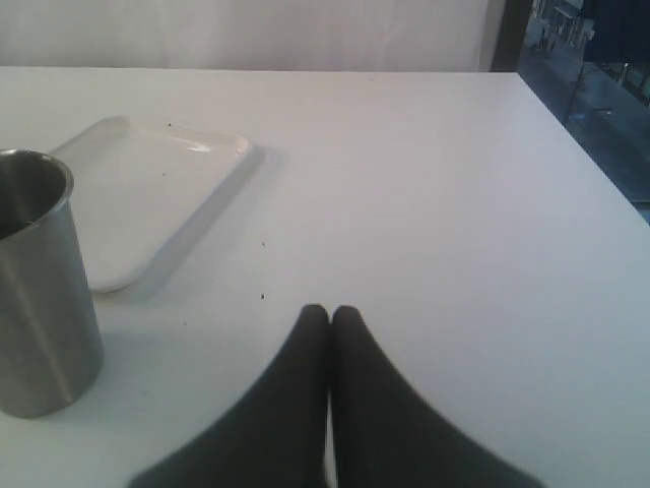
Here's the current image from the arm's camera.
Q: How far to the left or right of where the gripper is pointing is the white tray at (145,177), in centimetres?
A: Left 16.8 centimetres.
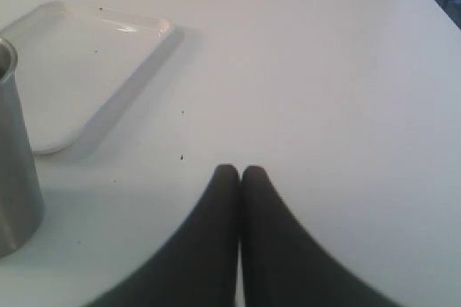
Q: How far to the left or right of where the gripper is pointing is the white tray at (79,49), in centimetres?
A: Left 17.2 centimetres.
